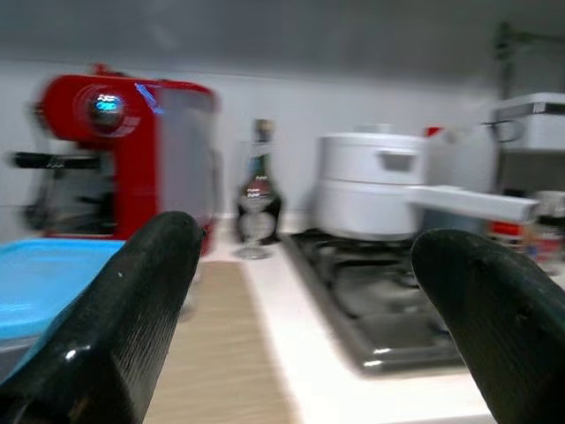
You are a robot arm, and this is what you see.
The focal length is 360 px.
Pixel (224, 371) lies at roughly 285 millimeters from the camera.
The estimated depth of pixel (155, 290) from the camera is 70 millimeters.
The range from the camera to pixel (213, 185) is 604 millimeters.
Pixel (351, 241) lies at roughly 586 millimeters from the camera.
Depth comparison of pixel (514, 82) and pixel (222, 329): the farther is pixel (514, 82).
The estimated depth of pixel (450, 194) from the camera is 512 millimeters.
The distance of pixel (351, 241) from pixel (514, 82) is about 621 millimeters.
